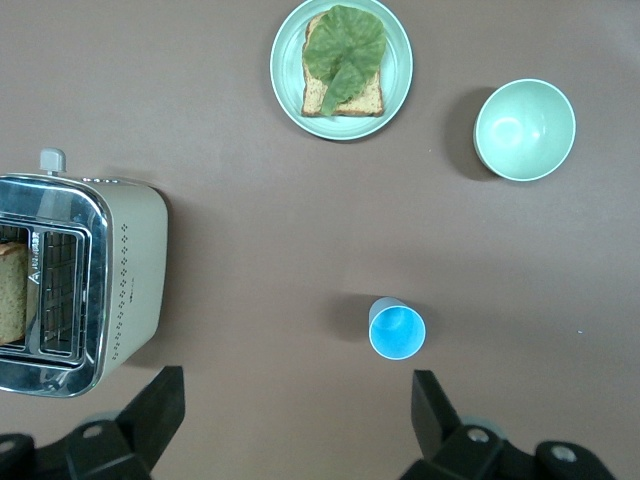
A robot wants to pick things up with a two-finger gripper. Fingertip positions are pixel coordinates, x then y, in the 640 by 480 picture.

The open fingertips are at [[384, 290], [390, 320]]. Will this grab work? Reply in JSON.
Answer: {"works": true}

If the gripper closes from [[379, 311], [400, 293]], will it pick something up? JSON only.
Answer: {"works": false, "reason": "finger_hits_object"}

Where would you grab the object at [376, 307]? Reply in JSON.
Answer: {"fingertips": [[377, 293], [386, 322]]}

